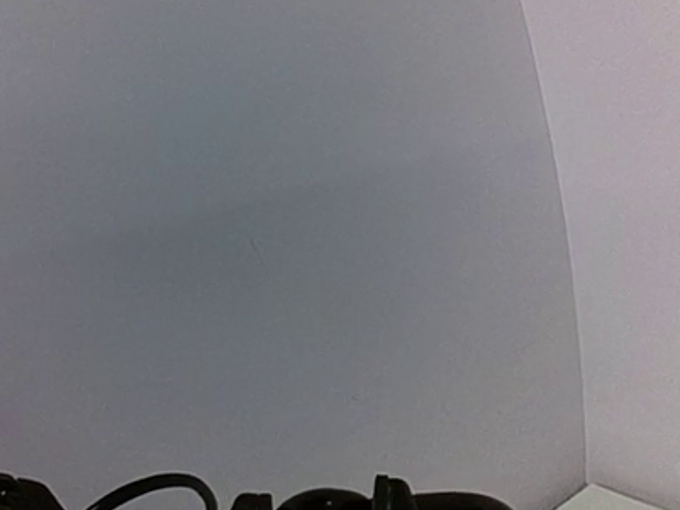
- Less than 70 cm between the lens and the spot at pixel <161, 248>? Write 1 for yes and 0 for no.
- 1
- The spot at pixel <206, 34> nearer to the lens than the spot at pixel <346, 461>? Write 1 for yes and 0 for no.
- 1
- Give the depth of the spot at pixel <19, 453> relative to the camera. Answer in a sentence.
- Judging by eye, the spot at pixel <19, 453> is 43 cm from the camera.
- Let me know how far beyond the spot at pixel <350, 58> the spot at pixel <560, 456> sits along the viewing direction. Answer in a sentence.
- Compared with the spot at pixel <350, 58>, the spot at pixel <560, 456> is farther from the lens by 17 cm.
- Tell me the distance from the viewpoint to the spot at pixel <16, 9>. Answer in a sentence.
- Measured from the camera, the spot at pixel <16, 9> is 41 cm away.
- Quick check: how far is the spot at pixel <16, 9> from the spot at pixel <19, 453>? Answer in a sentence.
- The distance from the spot at pixel <16, 9> to the spot at pixel <19, 453> is 38 cm.
